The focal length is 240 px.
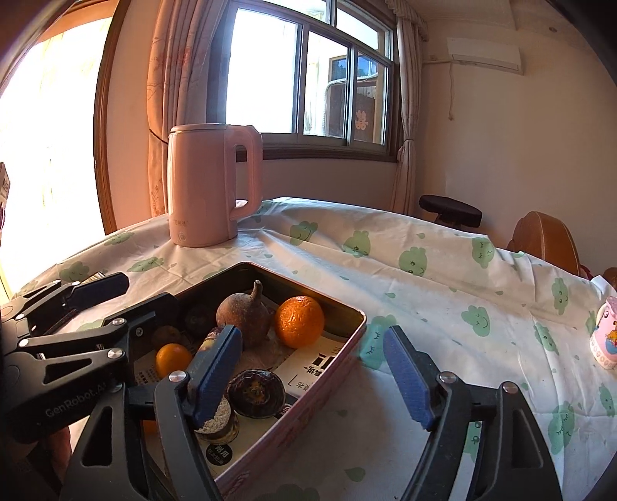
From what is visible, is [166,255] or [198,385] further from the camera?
[166,255]

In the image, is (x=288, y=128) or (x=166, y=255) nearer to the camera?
(x=166, y=255)

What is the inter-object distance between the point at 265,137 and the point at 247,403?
1.342 metres

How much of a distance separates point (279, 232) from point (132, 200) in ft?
2.729

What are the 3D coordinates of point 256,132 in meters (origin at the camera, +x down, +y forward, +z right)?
(-0.211, 0.326, -0.086)

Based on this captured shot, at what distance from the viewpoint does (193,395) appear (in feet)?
0.213

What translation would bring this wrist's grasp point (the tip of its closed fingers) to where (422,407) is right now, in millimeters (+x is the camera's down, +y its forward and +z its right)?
(13, -64, 38)

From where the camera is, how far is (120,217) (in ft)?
2.526

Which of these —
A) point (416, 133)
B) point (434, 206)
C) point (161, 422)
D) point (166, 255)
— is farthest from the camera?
point (416, 133)

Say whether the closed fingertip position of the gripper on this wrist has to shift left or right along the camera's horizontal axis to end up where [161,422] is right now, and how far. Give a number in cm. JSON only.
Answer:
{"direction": "left", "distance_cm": 4.5}

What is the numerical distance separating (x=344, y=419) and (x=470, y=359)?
0.459 ft

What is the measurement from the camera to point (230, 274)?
239 mm

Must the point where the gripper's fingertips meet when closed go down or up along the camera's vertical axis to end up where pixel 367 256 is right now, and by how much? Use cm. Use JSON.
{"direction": "up", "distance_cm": 5.1}

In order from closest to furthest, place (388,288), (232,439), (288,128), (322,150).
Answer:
(232,439), (388,288), (288,128), (322,150)

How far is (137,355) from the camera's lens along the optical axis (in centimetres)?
16.3

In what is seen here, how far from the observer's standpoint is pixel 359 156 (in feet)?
5.462

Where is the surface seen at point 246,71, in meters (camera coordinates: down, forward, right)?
(-1.062, 0.937, -0.354)

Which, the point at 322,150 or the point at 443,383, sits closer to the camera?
the point at 443,383

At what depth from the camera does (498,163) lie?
5.077 ft

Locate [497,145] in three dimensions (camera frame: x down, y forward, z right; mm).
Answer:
(-1125, 1485, 1751)

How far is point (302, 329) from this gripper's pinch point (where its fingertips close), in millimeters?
61

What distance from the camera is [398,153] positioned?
198.4 centimetres

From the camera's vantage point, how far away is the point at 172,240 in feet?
1.273

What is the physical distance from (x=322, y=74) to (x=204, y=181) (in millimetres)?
1551

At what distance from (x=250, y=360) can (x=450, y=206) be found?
1998 mm

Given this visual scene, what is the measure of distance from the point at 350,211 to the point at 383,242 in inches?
3.31

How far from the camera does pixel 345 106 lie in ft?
4.966
